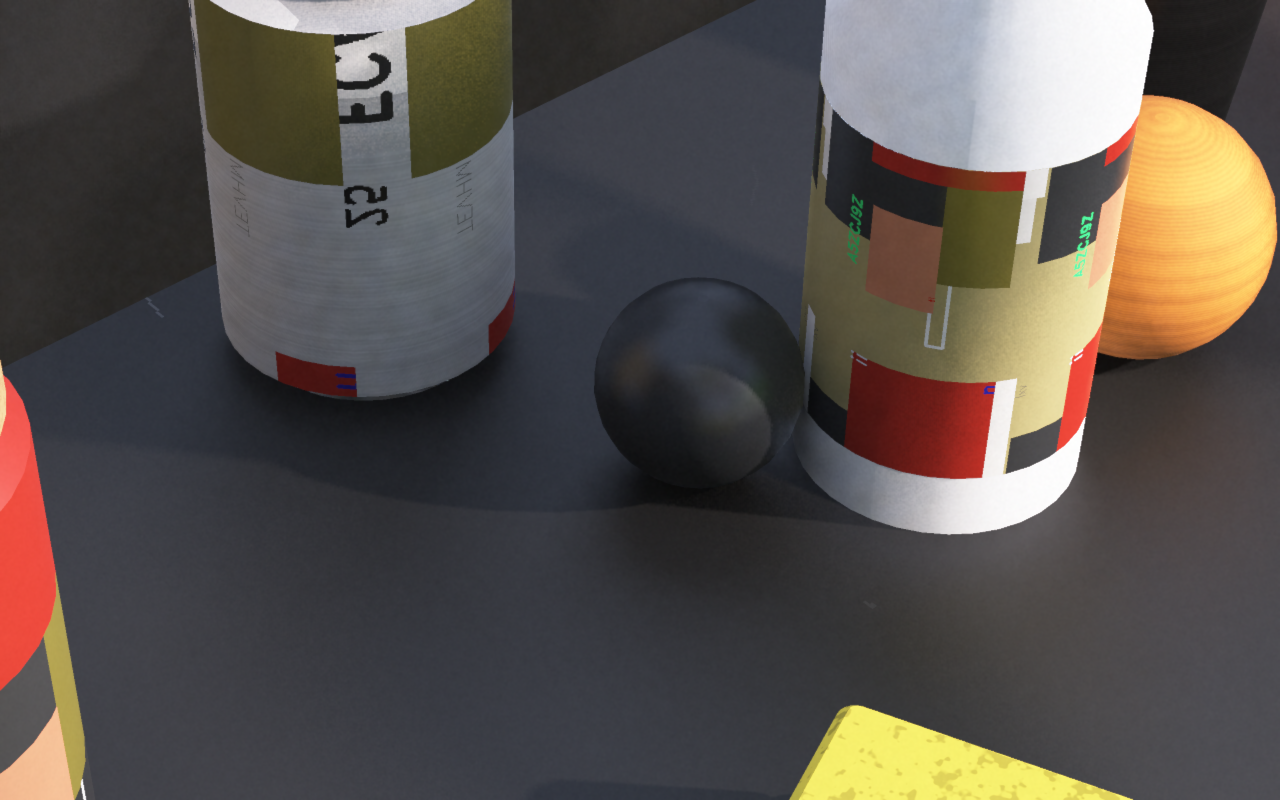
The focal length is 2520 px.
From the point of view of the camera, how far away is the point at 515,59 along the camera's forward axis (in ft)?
3.489

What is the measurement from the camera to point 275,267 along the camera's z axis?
513mm

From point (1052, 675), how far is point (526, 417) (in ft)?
0.415

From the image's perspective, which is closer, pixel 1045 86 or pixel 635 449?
pixel 1045 86

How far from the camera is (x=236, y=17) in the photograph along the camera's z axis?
0.479 metres

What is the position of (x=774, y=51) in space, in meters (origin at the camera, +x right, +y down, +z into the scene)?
(0.035, -0.090, 0.650)

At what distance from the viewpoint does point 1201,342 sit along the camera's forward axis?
1.764ft

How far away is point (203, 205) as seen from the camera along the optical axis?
0.977 metres

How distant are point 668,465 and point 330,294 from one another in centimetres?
7.8

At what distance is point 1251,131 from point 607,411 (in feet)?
0.696

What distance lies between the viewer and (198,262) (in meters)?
0.990

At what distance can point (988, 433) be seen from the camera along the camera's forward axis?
0.494m

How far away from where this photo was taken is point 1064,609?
494 mm

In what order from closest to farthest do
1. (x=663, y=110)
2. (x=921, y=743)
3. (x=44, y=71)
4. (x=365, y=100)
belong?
(x=921, y=743)
(x=365, y=100)
(x=663, y=110)
(x=44, y=71)

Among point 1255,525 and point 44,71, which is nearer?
point 1255,525

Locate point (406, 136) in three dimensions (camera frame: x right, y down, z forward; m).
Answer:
(-0.046, -0.051, 0.492)

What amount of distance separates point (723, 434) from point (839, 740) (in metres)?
0.083

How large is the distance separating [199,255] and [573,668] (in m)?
0.544

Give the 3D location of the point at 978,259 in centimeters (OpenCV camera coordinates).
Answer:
(6.3, -2.6, 46.6)

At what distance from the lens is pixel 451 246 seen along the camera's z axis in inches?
20.24

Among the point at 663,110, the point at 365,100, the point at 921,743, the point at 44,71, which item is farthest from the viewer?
the point at 44,71

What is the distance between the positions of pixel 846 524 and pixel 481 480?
76 mm
